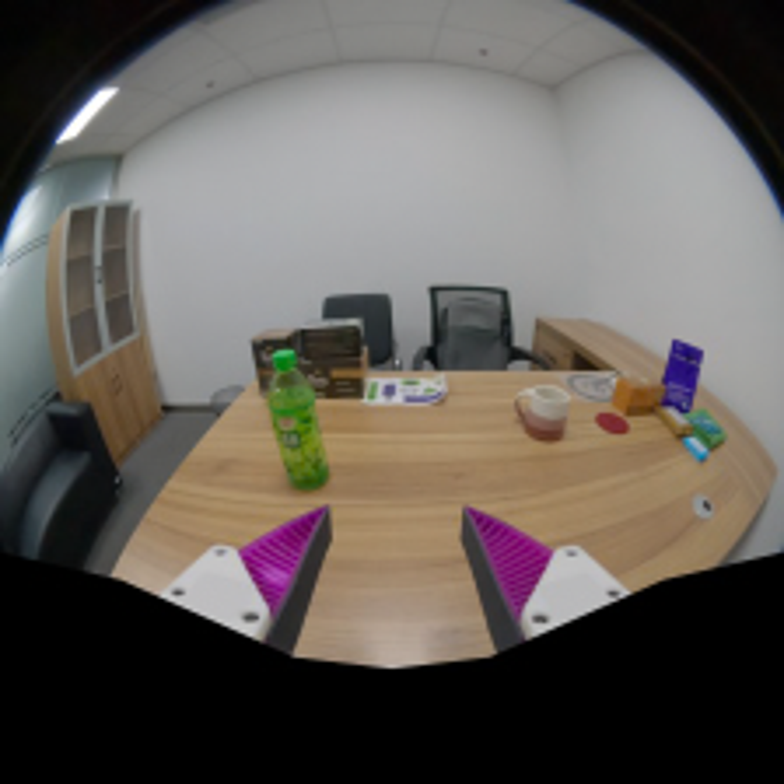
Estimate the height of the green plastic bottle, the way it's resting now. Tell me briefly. Its top is 193 mm up.
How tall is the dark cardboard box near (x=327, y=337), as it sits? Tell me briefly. I'd say 171 mm.
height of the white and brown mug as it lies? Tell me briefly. I'd say 78 mm.
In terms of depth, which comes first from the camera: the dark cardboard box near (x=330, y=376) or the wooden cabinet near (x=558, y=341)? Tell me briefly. The dark cardboard box is nearer.
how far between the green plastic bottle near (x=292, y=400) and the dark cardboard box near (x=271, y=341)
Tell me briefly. It comes to 336 mm.
